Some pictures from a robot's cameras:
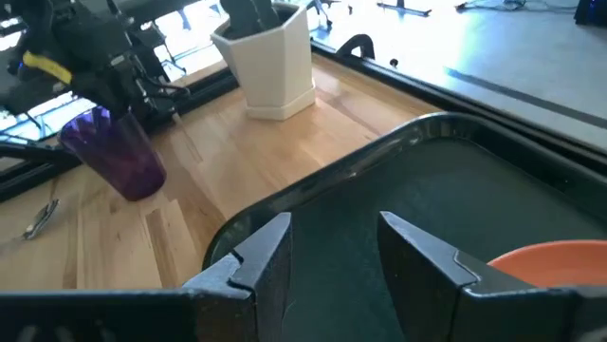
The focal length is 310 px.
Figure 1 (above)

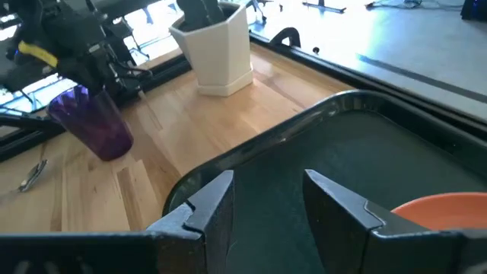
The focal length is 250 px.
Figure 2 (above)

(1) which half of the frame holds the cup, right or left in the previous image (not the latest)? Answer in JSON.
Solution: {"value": "left"}
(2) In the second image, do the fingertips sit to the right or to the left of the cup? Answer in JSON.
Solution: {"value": "right"}
